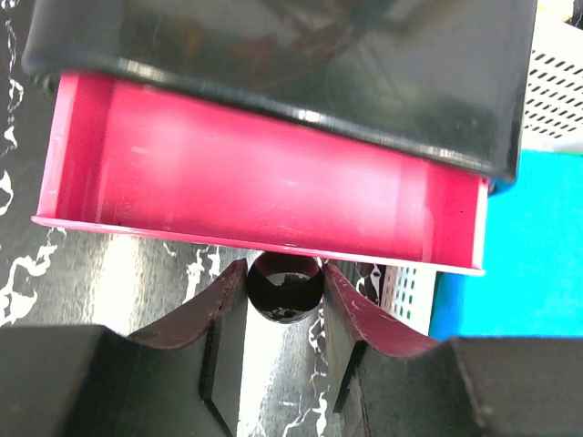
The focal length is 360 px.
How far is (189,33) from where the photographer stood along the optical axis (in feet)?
0.34

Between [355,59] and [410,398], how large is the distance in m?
0.10

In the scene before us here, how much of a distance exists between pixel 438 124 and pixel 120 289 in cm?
24.2

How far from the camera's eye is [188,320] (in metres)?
0.08

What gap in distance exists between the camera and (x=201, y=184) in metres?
0.15

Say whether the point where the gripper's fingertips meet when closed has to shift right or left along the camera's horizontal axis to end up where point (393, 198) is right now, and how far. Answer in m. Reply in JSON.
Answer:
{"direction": "right", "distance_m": 0.051}

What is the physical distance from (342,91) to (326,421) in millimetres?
290

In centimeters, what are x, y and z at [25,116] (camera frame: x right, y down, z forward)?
(-18.8, -7.5, 24.7)

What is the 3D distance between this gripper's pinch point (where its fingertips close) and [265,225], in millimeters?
21

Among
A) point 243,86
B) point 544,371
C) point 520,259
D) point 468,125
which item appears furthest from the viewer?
point 520,259

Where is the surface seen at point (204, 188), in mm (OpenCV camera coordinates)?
(-37, -14, 148)

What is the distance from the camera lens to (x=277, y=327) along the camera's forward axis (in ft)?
0.97

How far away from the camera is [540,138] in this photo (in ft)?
1.21

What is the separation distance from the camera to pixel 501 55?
138 mm

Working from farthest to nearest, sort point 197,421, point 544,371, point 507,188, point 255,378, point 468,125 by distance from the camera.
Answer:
point 255,378 > point 507,188 > point 468,125 > point 197,421 > point 544,371

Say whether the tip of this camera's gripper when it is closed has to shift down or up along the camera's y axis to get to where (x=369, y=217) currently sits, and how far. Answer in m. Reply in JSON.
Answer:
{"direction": "up", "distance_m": 0.022}

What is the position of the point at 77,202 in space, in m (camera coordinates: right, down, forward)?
(-0.077, -0.007, 0.126)

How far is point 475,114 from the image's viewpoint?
13.2 cm

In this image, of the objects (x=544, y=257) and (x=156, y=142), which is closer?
(x=156, y=142)

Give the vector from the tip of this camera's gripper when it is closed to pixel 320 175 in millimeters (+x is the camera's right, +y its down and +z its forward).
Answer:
(15, -41, 16)

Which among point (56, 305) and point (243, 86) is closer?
point (243, 86)

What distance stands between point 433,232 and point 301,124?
3.84 inches

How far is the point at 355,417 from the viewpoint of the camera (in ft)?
0.27

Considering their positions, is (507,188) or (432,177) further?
(432,177)

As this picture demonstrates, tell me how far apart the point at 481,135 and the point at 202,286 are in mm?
221

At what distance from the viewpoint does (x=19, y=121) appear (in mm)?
246

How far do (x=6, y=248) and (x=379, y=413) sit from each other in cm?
27.8
